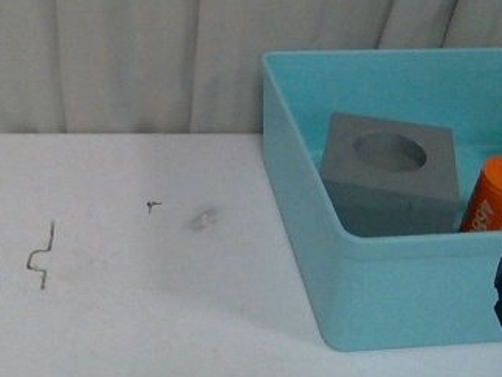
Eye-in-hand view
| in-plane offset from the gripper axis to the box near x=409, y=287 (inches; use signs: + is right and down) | [5.0, 7.6] |
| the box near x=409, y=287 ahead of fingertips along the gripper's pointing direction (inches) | 7.2 |
